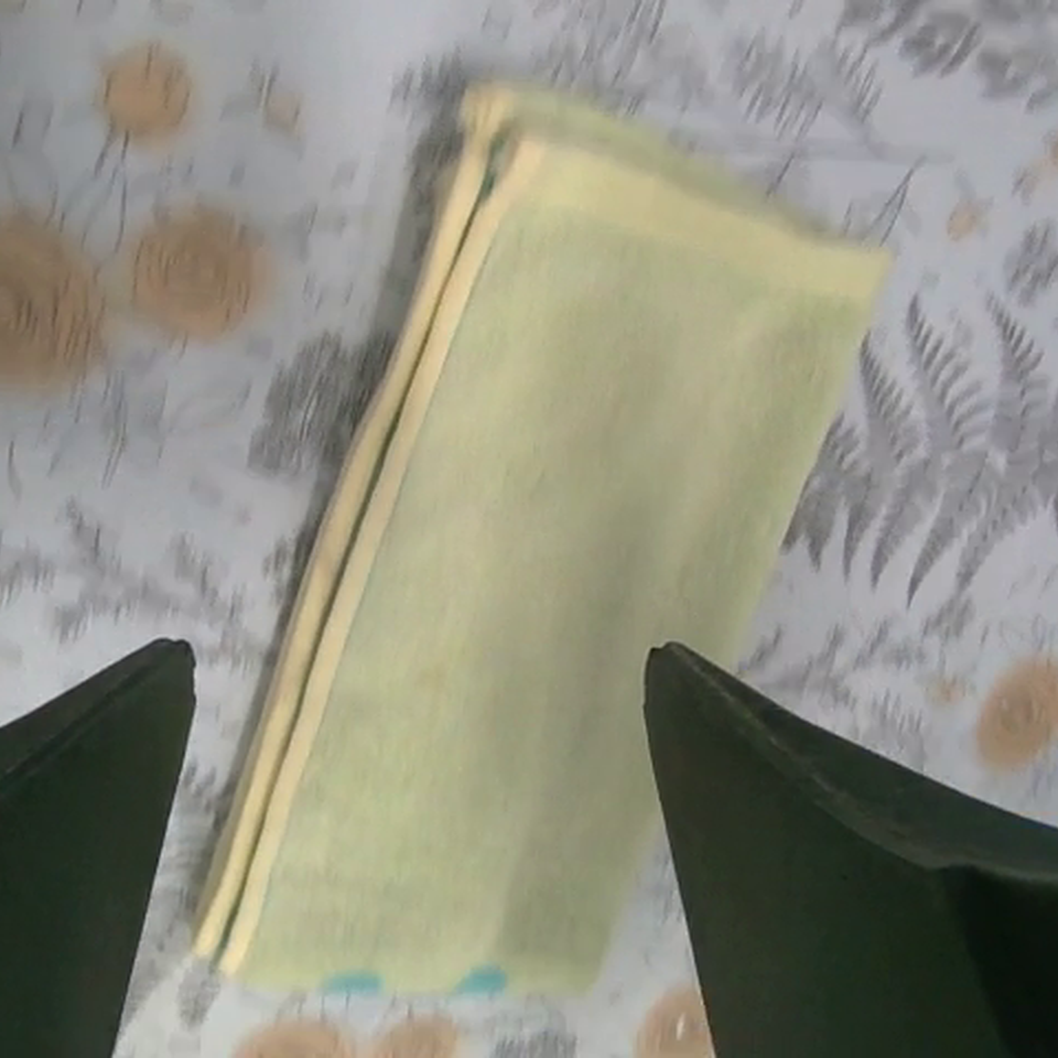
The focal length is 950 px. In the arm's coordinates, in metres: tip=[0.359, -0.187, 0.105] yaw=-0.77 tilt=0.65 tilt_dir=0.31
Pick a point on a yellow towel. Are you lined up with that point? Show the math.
Yellow towel: pixel (583, 457)
Where the gripper would land if it went straight down: (289, 499)
Error right in the image ≈ 0.081 m
Error up in the image ≈ 0.005 m
Image right, in the arm's axes = (cos(yaw), sin(yaw)) = (cos(-0.77), sin(-0.77)) = (0.718, -0.696)
Image up, in the arm's axes = (-sin(yaw), cos(yaw)) = (0.696, 0.718)
Move = error right · image right + error up · image up = 0.081 · (0.718, -0.696) + 0.005 · (0.696, 0.718) = (0.062, -0.053) m
New position = tip + move = (0.359, -0.187) + (0.062, -0.053) = (0.421, -0.240) m
Length of the move = √(0.062² + (-0.053)²) = 0.082 m
Lined up (within 0.02 m)? 0.082 ≥ 0.02, so no
